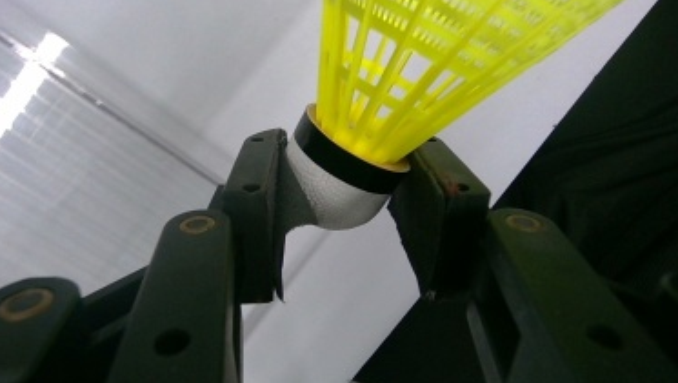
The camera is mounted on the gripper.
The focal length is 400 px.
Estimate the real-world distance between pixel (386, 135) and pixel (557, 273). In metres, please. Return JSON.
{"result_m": 0.042}
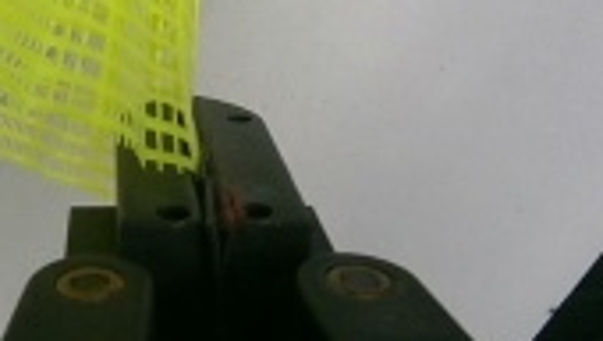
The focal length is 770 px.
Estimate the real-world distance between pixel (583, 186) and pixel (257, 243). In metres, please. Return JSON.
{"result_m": 0.155}
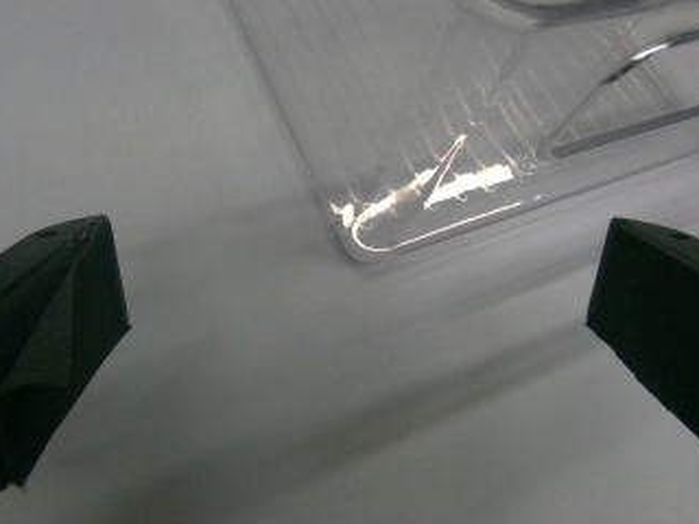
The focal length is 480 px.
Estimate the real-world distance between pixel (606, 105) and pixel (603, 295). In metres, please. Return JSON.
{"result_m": 0.119}
